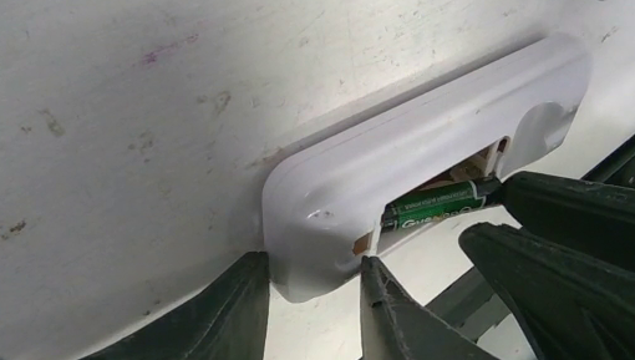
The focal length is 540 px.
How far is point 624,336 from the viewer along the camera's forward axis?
121 millimetres

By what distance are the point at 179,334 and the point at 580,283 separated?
3.74 inches

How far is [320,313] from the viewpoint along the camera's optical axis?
0.202 m

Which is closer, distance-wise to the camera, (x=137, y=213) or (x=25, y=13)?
(x=25, y=13)

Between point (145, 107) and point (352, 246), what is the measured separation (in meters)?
0.065

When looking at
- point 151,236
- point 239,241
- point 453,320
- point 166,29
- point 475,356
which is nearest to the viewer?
point 475,356

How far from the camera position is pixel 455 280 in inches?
11.19

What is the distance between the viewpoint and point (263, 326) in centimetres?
13.5

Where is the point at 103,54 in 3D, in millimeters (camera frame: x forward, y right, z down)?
(92, -36, -21)

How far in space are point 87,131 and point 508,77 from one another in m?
0.121

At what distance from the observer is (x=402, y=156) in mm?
139

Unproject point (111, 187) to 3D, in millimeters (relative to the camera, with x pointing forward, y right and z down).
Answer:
(109, -41, 2)

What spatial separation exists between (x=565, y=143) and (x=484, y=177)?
129 millimetres

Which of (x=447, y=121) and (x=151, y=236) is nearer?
(x=151, y=236)

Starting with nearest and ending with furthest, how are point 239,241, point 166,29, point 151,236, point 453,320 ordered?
point 166,29
point 151,236
point 239,241
point 453,320

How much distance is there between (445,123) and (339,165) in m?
0.036

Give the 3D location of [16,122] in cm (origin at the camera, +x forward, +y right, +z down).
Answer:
(8.9, -4.9, -0.9)

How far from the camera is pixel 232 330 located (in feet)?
0.304

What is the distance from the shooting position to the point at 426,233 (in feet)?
0.735

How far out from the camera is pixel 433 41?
151 millimetres

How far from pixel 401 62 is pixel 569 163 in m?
0.192

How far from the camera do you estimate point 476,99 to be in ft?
0.509

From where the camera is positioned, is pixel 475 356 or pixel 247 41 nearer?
pixel 475 356
